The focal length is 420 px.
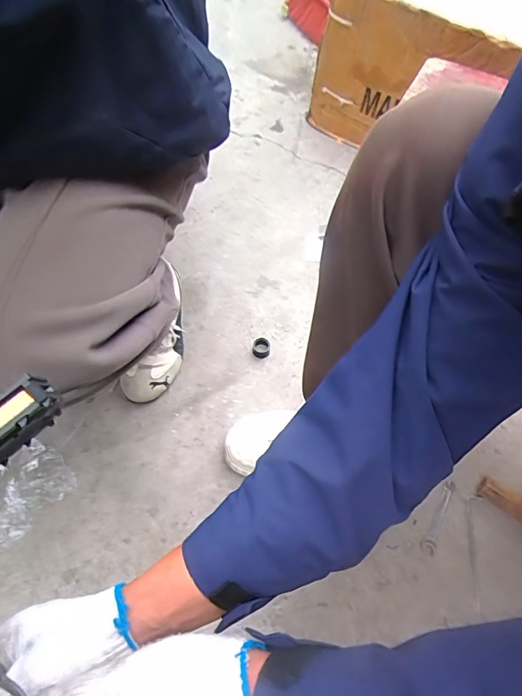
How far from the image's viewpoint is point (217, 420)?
712 mm

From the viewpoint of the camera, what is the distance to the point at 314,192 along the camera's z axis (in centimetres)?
99.6

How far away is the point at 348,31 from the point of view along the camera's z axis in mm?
844

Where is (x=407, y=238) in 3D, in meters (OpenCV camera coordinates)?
(0.104, -0.078, 0.299)

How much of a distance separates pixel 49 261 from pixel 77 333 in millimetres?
74

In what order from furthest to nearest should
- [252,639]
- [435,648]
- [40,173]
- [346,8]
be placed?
[346,8], [40,173], [252,639], [435,648]

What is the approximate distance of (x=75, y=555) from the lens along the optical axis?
0.614 metres

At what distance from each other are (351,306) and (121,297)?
0.729 ft

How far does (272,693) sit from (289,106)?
1184 mm

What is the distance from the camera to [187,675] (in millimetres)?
223

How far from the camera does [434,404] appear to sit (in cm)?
27.6

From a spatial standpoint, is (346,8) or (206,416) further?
(346,8)

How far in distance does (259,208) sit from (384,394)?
2.453 feet

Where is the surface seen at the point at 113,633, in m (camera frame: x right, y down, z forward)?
(-0.104, 0.202, 0.298)

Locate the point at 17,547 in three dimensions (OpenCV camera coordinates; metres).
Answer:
(-0.353, 0.289, 0.611)

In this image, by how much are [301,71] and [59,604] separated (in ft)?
4.324

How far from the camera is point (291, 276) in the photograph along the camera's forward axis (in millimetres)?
865

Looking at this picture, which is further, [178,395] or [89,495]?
[178,395]

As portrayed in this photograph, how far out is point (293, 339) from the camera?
31.16 inches

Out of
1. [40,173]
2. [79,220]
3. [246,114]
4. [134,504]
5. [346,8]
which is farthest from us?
[246,114]

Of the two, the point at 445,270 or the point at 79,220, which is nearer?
the point at 445,270

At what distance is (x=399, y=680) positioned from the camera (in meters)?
0.205

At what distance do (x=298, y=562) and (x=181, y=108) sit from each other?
0.443 meters
